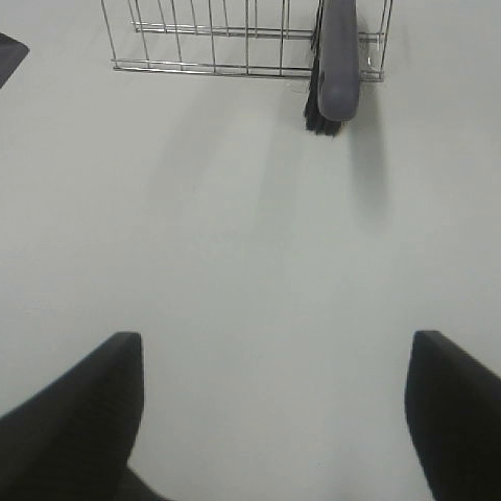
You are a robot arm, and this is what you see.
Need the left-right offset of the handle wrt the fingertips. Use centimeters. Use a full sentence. Seen from the wrist camera, the handle is offset from the fingertips by 5.0 centimeters right.
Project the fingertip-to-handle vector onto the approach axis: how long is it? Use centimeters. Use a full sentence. Ignoring sideways offset, the handle is ahead of the fingertips along the gripper's axis by 27.7 centimeters.
